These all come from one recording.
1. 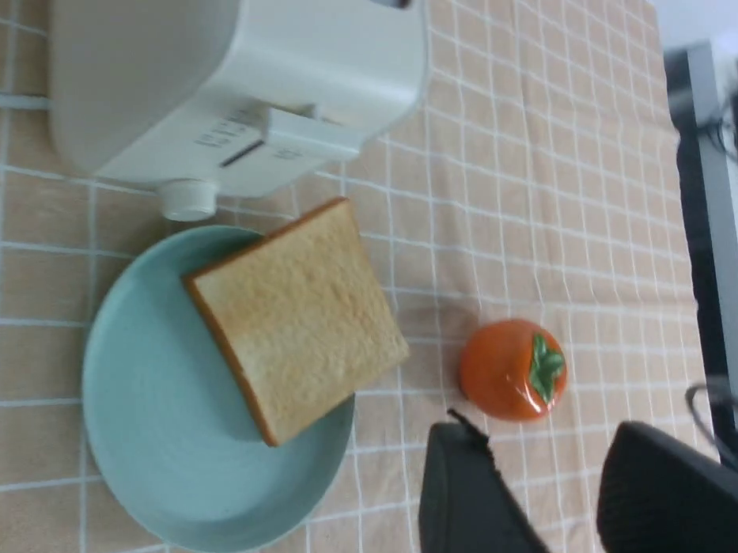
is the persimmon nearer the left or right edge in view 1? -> right
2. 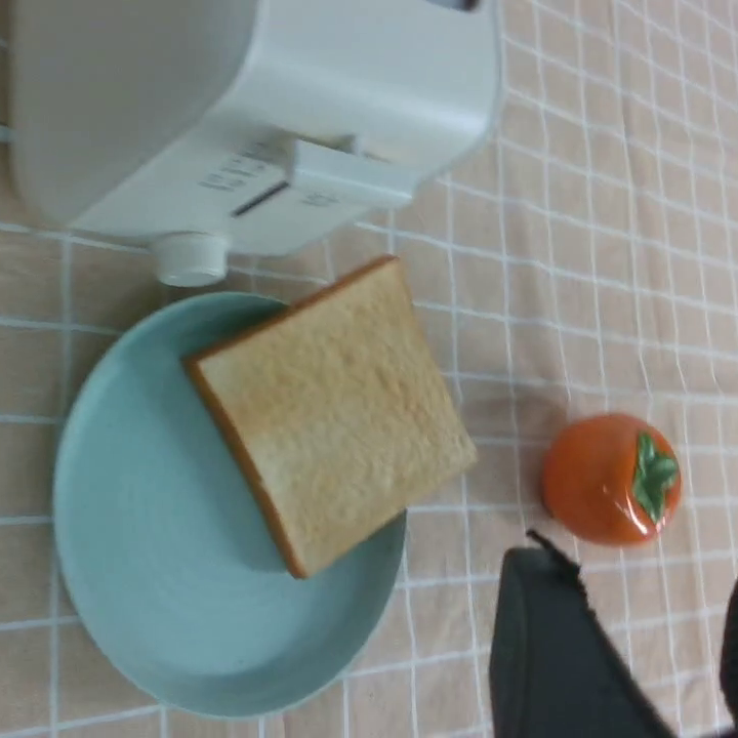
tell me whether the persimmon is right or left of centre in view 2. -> right
